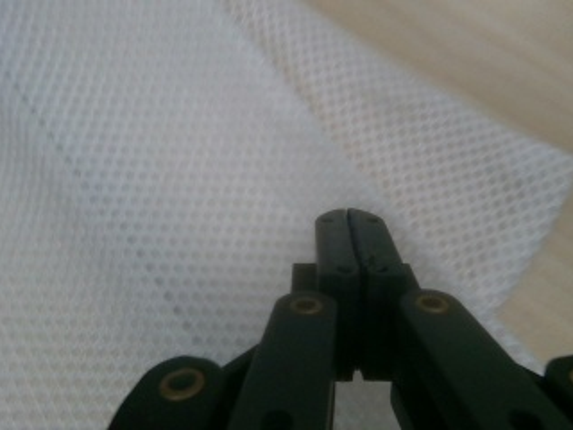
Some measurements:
Q1. distance camera pixel 278,344
Give it in centimeters.
A1. 6.1

Q2. In this photo, does pixel 543,230 lie less than 20 cm from the point the shot was taken from?
A2. yes

Q3. please estimate depth for pixel 572,215
Give it in centimeters.
A3. 12.7

Q4. the camera and pixel 242,119 more than 30 cm apart?
A4. no

Q5. Depth comparison between pixel 409,337 and pixel 477,149: which is farther?
A5. pixel 477,149

Q6. Please tell me the depth of pixel 504,294 as seen from the camera. Give it in centimeters.
A6. 12.3

Q7. What's the length of the vector from pixel 504,294 to pixel 409,337 (centimeters)?
A7. 7.8

Q8. How distant is pixel 278,344 from pixel 242,119 (centimeters)?
A8. 9.7

